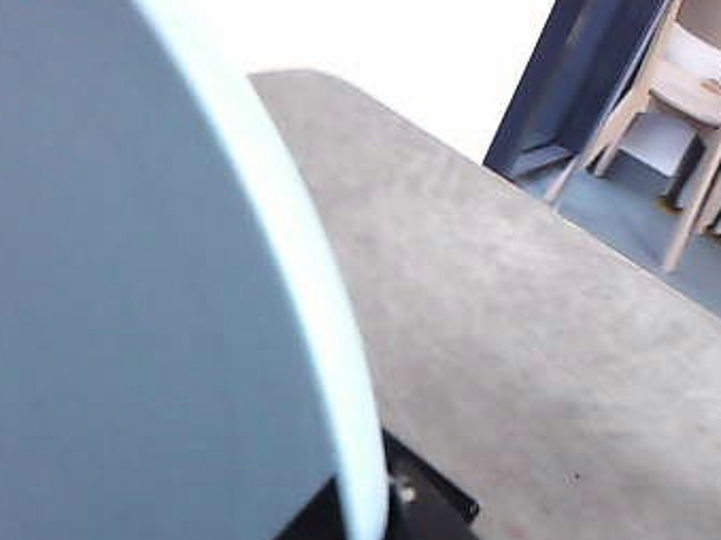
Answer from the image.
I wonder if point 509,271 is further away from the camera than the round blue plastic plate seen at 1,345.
Yes.
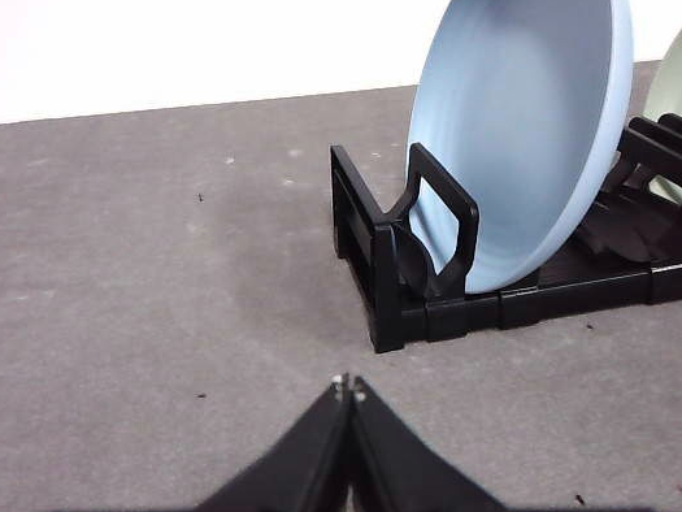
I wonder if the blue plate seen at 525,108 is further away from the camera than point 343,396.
Yes.
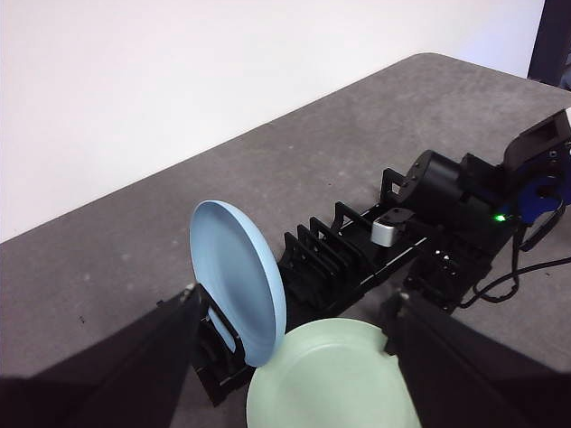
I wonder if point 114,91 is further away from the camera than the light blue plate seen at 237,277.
Yes.
